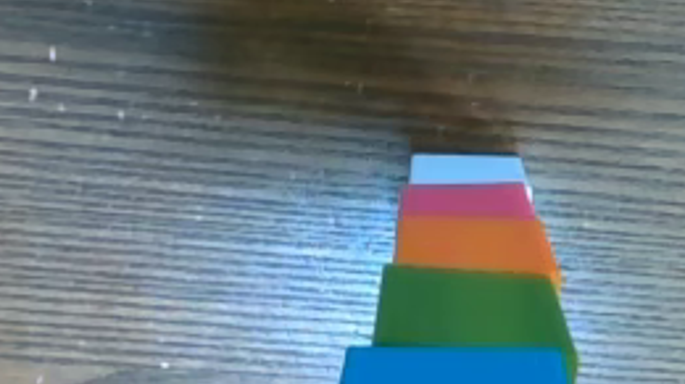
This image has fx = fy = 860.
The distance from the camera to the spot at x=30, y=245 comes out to 221 mm.
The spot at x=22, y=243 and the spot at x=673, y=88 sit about 161 mm from each other.
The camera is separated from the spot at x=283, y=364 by 223 mm.
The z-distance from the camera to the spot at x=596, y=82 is 195 mm.
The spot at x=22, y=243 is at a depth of 221 mm.
